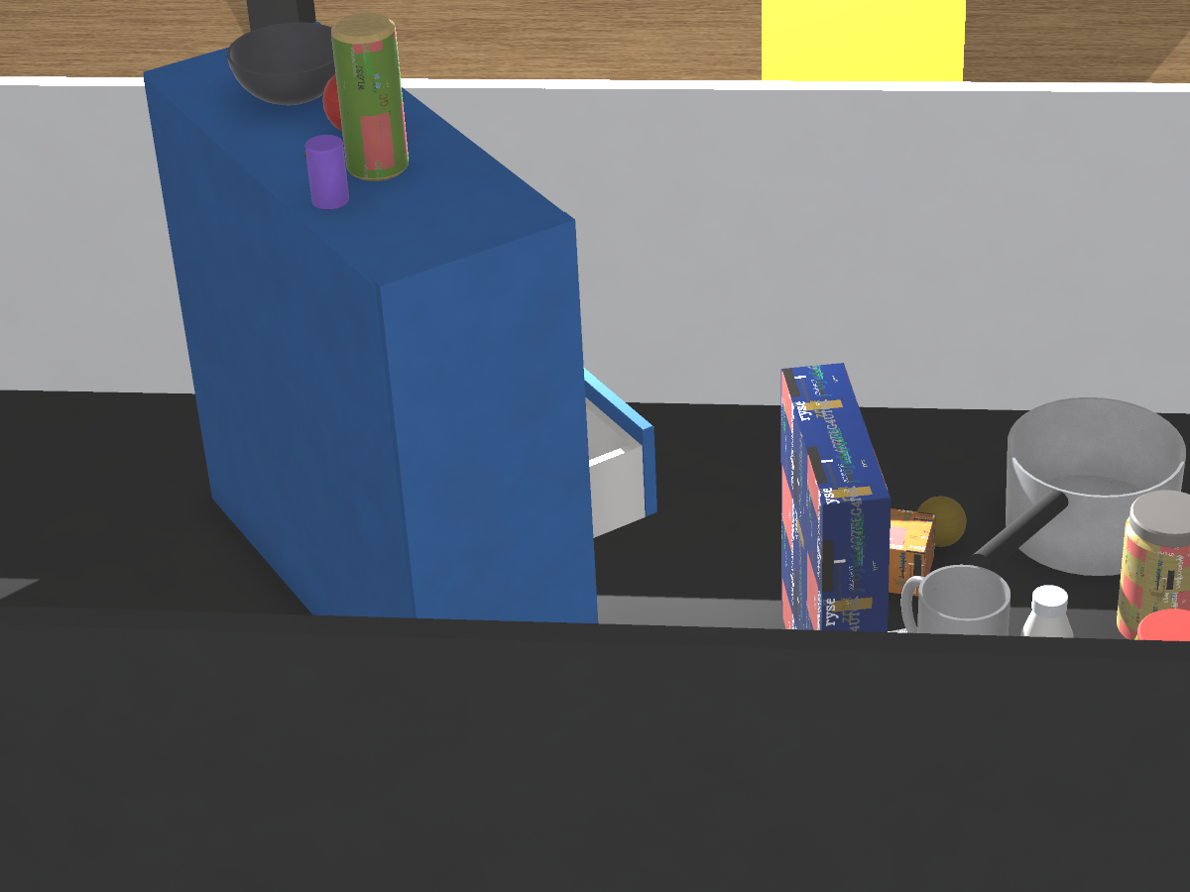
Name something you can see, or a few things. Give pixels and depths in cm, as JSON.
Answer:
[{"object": "pot", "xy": [1086, 464], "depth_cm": 251.1}, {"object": "bowl", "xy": [284, 61], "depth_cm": 226.9}]

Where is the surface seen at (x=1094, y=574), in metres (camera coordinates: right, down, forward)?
(0.480, 0.123, 2.388)

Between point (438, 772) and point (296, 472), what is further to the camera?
point (296, 472)

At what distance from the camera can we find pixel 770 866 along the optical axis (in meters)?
1.698

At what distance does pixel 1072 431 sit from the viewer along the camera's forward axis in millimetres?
2490

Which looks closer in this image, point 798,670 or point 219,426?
point 798,670

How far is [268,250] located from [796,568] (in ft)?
1.793

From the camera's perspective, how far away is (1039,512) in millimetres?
2303

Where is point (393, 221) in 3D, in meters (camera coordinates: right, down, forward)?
(-0.166, -0.185, 2.043)

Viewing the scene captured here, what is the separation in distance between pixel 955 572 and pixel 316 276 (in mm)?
631

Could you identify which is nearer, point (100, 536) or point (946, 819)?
point (946, 819)

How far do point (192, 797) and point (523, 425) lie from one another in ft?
1.694

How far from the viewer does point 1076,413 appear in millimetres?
2478

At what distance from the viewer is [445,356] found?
2026 mm

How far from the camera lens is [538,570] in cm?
219.8

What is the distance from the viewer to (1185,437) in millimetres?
2572

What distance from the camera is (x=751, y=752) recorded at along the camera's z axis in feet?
5.384

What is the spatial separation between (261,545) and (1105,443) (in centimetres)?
84.9
